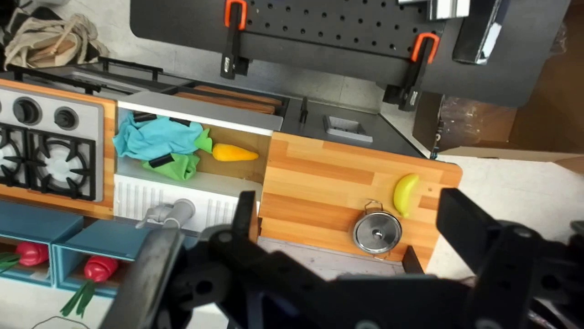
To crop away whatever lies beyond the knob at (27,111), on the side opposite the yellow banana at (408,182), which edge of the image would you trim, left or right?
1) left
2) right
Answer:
1
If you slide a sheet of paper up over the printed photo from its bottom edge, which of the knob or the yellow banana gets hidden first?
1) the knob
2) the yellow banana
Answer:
2
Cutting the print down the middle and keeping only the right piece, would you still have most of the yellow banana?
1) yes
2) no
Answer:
1
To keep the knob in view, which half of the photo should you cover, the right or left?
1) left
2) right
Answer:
2
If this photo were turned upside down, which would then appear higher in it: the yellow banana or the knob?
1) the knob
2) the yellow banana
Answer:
2
